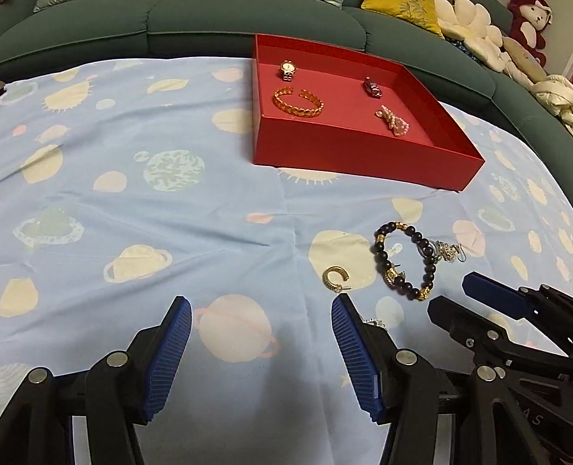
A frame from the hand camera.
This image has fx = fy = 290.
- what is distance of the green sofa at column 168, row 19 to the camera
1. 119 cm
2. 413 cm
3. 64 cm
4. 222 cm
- 3
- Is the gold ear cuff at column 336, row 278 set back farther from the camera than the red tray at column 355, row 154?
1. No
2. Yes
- 1
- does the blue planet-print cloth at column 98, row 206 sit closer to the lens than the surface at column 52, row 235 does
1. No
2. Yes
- 1
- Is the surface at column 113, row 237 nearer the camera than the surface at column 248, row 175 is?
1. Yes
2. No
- 1
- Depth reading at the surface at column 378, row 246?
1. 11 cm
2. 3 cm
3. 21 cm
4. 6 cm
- 3
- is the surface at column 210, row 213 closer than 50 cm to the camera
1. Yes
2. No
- 1
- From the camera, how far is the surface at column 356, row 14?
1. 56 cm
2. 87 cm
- 2
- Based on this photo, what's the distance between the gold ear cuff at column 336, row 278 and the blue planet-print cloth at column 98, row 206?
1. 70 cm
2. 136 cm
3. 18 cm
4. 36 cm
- 3
